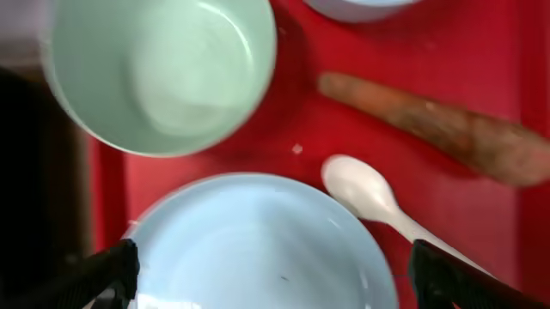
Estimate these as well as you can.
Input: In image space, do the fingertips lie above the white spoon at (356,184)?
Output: No.
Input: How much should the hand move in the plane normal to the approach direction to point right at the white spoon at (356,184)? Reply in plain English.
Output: The alignment correction needed for the white spoon at (356,184) in the end effector's frame is 53 mm to the right and 25 mm down.
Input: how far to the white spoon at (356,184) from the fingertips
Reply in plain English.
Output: From the end effector fingertips to the white spoon at (356,184) it is 102 mm.
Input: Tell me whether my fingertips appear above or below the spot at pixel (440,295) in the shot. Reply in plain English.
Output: In the shot, the fingertips are above the spot at pixel (440,295).
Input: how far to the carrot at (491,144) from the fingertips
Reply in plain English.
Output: From the end effector fingertips to the carrot at (491,144) it is 146 mm.
